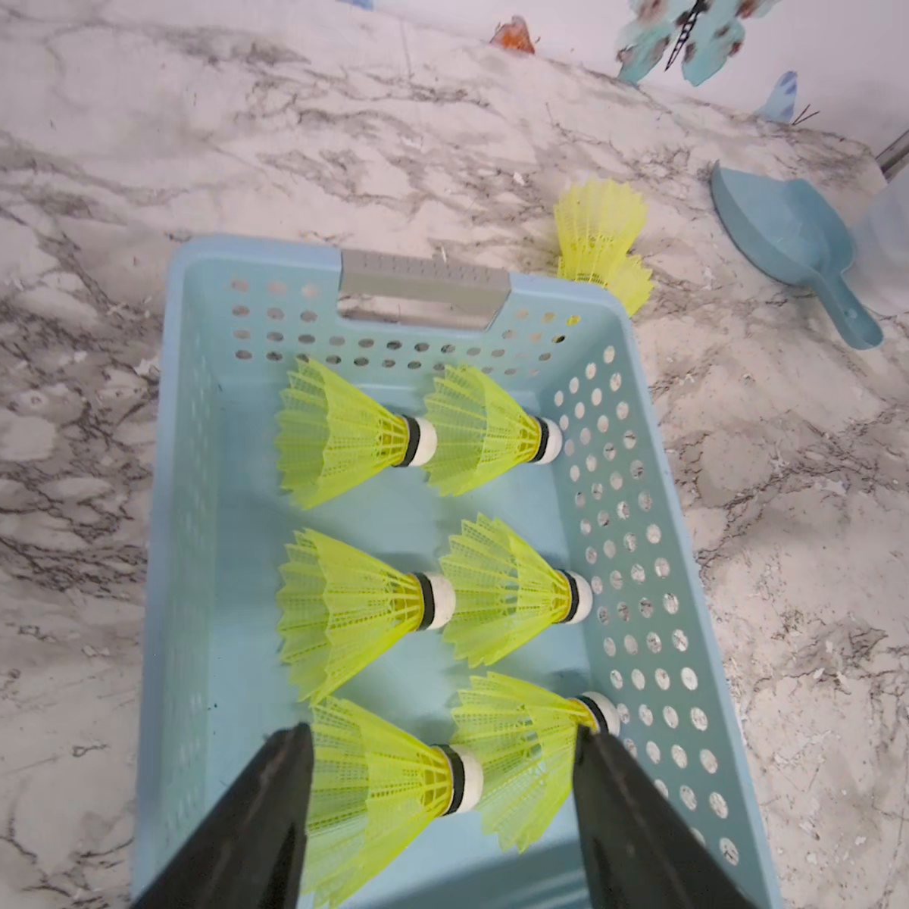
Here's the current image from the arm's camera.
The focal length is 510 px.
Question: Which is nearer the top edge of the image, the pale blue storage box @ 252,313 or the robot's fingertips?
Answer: The pale blue storage box @ 252,313.

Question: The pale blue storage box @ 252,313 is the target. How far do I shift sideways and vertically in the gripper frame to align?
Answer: Left 8.2cm and up 4.1cm.

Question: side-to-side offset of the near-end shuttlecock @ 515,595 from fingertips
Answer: Right 3.4cm.

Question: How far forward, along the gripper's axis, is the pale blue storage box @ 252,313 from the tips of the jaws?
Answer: Roughly 16.7cm.

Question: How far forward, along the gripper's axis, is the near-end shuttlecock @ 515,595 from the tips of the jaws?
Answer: Roughly 11.6cm.

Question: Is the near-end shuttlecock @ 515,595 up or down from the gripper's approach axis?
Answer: Down.

